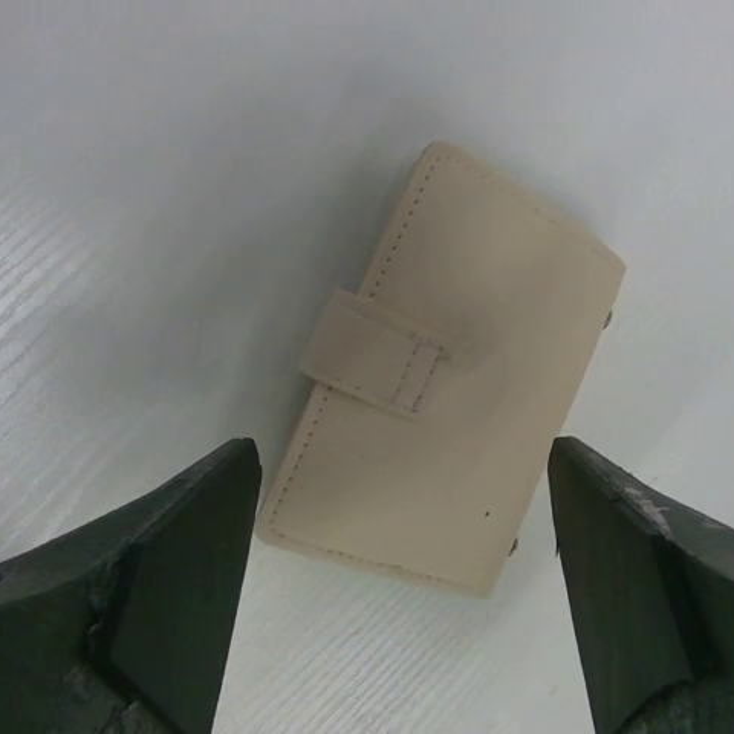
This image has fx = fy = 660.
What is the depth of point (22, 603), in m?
0.063
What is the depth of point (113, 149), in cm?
14.8
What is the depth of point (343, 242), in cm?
17.2
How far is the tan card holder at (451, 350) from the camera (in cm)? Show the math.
Actual size ≈ 10.4 cm
Edge pixels: (359, 566), (519, 187)
Size in the image = √((519 − 359)² + (566 − 187)²) = 411 px
Distance from the camera = focal length × actual size / size in the image = 660 × 10.4 / 411 = 16.7 cm
